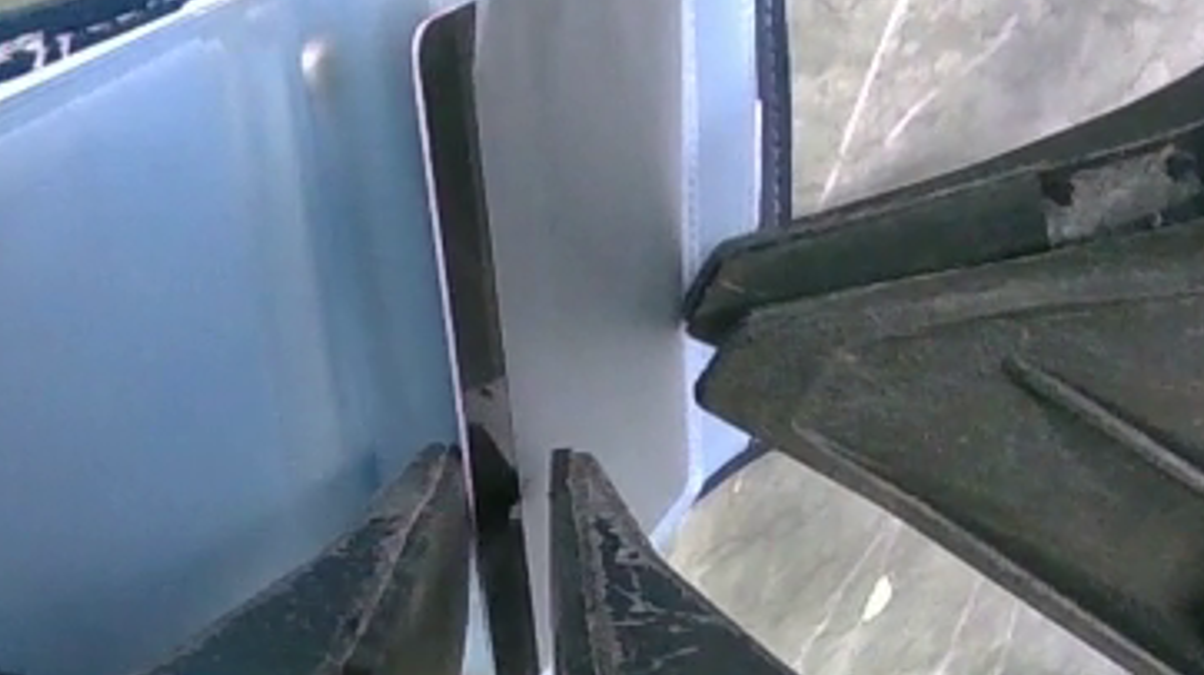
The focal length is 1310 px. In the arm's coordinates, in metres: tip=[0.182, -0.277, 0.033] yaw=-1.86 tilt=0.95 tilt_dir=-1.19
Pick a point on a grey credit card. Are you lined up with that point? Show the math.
Grey credit card: at (580, 184)
Going straight down, the gripper lands at: (497, 461)
Error right in the image ≈ 0.015 m
Error up in the image ≈ 0.031 m
Image right, in the arm's axes = (cos(yaw), sin(yaw)) = (cos(-1.86), sin(-1.86)) = (-0.285, -0.958)
Image up, in the arm's axes = (-sin(yaw), cos(yaw)) = (0.958, -0.285)
Move = error right × image right + error up × image up = 0.015 × (-0.285, -0.958) + 0.031 × (0.958, -0.285) = (0.025, -0.023) m
New position = tip + move = (0.182, -0.277) + (0.025, -0.023) = (0.207, -0.300) m
Length of the move = √(0.025² + (-0.023)²) = 0.034 m
Lined up (within 0.02 m)? 0.034 ≥ 0.02, so no
